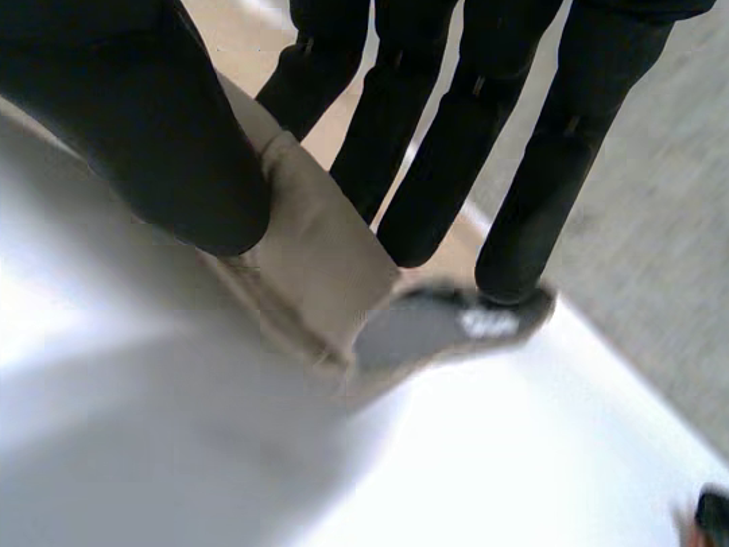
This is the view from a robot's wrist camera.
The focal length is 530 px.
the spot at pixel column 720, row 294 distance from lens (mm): 538
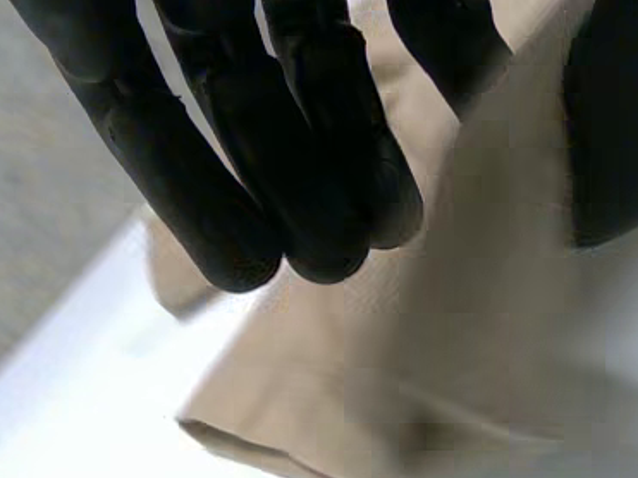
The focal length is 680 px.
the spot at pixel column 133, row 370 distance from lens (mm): 471
